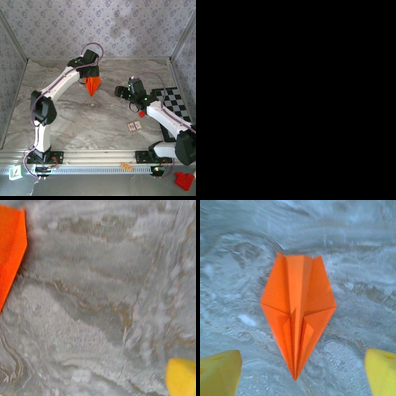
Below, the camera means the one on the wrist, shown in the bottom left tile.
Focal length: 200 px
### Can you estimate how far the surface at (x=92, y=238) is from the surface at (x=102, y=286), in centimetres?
Approximately 7.4 centimetres

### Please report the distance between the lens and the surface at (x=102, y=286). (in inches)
Approximately 10.3 inches

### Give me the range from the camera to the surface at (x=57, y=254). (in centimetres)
Approximately 29.5 centimetres

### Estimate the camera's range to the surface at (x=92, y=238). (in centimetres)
Approximately 28.5 centimetres

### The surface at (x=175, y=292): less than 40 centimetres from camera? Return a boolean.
True

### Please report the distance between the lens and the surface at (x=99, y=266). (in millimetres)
Approximately 270 millimetres

